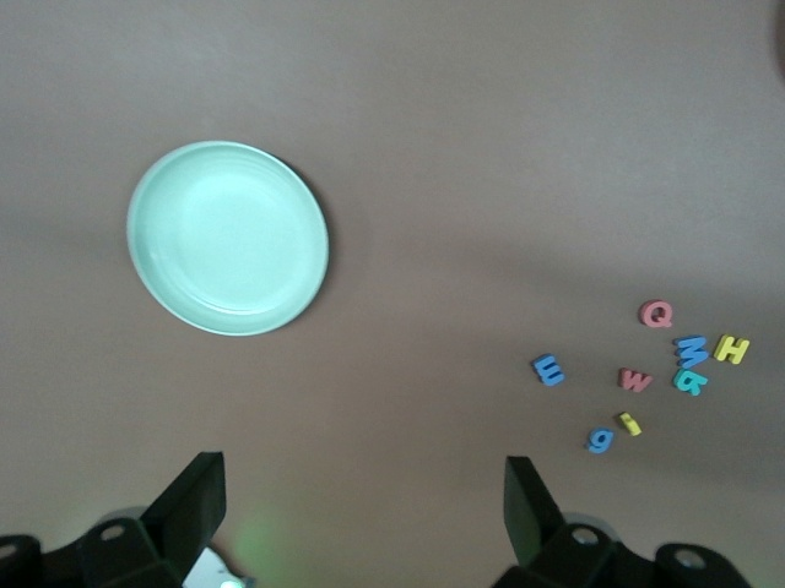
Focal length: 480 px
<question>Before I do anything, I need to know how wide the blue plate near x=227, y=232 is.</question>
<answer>20.2cm</answer>
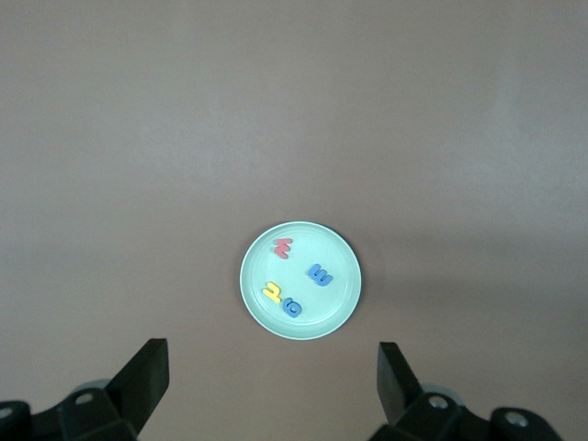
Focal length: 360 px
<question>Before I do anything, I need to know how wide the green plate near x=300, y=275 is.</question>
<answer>19.8cm</answer>
